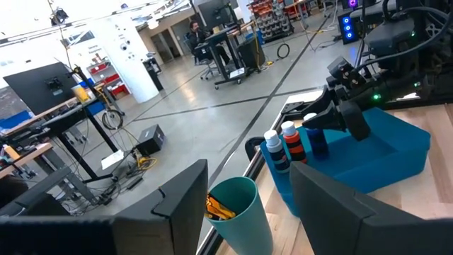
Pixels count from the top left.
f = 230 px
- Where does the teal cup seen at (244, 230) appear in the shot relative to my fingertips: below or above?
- Below.
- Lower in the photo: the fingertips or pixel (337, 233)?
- Pixel (337, 233).
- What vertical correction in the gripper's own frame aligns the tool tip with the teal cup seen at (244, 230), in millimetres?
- Down 177mm.
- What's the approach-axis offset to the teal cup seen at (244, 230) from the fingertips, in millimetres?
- 146mm.
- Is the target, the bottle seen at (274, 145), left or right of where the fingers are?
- Right.
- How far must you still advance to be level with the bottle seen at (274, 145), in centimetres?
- 34.3cm.
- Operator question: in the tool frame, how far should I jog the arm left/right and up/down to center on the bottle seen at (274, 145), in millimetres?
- Right 84mm / down 139mm.
